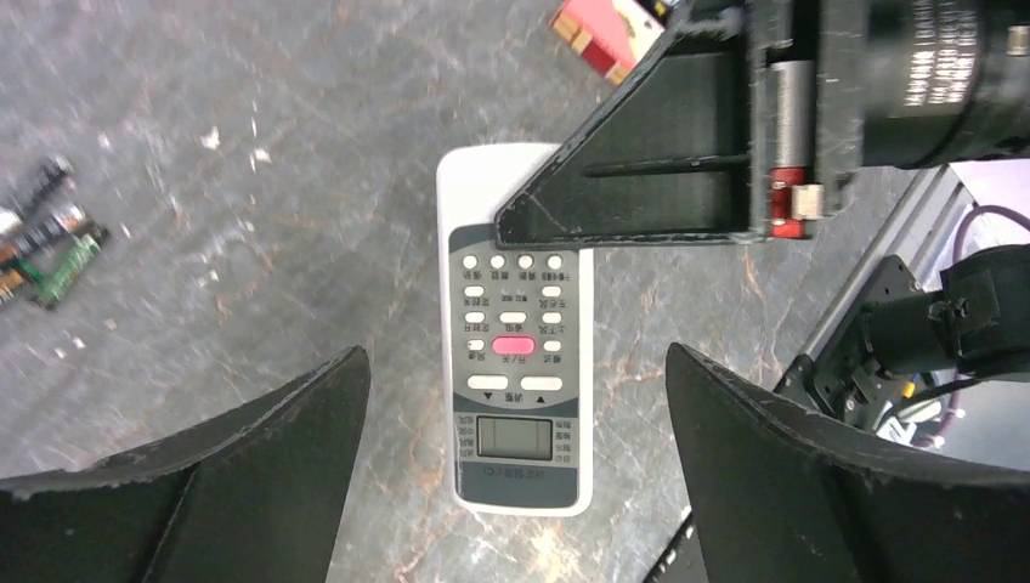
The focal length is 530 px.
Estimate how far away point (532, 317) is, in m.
0.178
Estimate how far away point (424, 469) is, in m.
0.280
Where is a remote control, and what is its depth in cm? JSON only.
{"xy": [516, 294], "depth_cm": 17.8}
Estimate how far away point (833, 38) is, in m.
0.131
